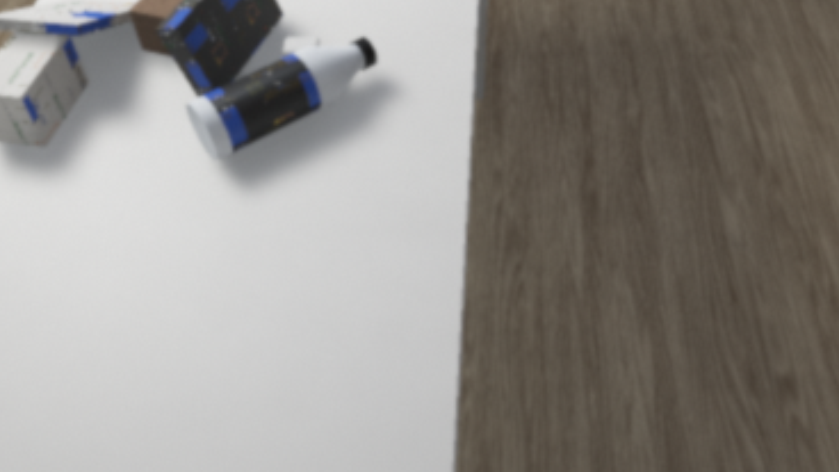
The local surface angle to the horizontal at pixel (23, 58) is 0 deg.
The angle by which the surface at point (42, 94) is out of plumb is 1 deg.
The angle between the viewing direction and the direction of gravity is 38 deg.
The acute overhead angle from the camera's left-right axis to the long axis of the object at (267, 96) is 37 deg.
